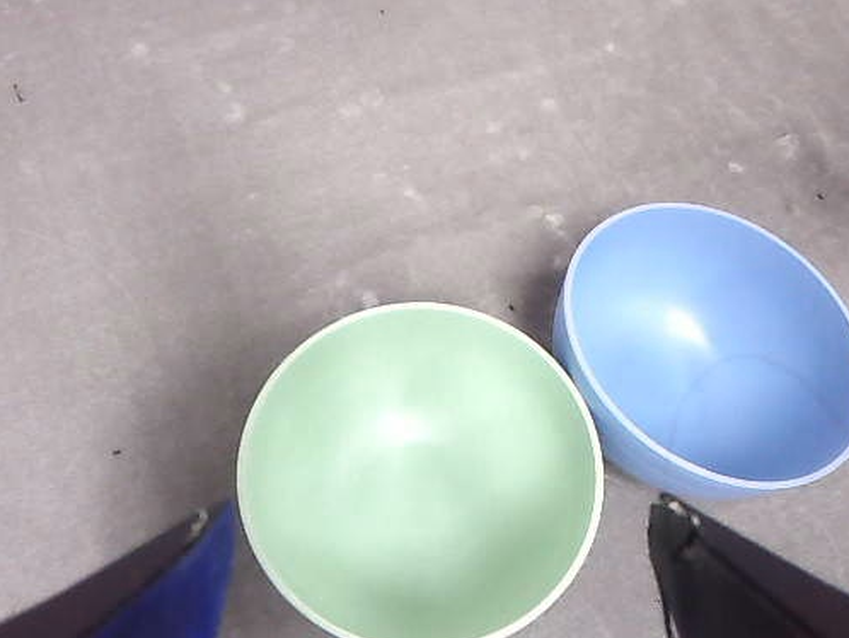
Operator: Estimate the straight-line distance from the gripper tips to the green bowl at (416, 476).
Robot: 26.9cm
